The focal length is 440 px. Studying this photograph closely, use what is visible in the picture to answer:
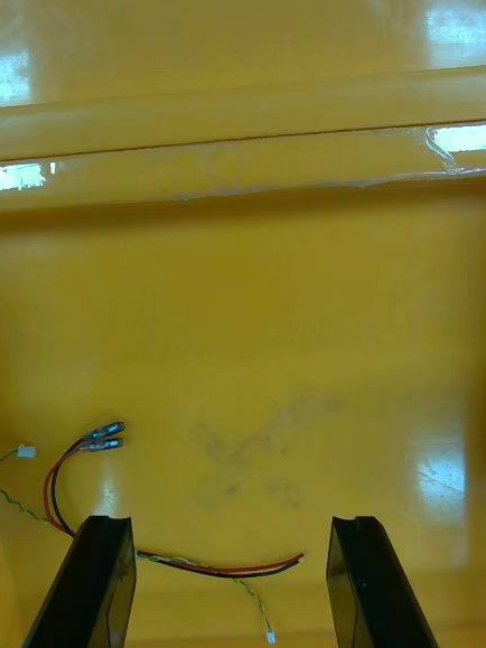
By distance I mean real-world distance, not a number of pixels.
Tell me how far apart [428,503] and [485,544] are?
47 millimetres

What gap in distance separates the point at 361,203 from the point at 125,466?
0.181 metres

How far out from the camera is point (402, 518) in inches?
9.96

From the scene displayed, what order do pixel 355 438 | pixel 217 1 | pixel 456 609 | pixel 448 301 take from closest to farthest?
pixel 217 1 → pixel 448 301 → pixel 355 438 → pixel 456 609

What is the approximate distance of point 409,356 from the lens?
0.225 meters

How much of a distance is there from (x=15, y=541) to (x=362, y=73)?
304 mm

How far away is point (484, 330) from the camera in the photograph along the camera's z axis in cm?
22.2

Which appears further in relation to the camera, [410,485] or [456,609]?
[456,609]

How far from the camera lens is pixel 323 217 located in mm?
204

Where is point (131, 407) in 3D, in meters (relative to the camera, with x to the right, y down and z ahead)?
(-0.058, 0.044, 0.230)

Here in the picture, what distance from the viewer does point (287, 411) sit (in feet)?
0.762

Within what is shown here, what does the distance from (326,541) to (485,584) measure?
104mm

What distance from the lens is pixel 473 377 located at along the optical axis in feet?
0.751

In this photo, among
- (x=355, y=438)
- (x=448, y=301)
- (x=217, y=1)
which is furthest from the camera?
(x=355, y=438)

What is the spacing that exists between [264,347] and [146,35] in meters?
0.148

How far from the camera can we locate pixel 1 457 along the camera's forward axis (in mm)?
237

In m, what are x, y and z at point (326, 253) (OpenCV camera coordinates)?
(0.039, -0.033, 0.209)

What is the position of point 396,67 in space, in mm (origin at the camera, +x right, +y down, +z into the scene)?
(66, -110, 188)

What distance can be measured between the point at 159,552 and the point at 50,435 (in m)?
0.093

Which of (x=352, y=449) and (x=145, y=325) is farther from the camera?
(x=352, y=449)

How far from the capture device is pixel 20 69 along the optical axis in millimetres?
183

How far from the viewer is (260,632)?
10.74 inches

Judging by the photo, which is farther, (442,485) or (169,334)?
(442,485)
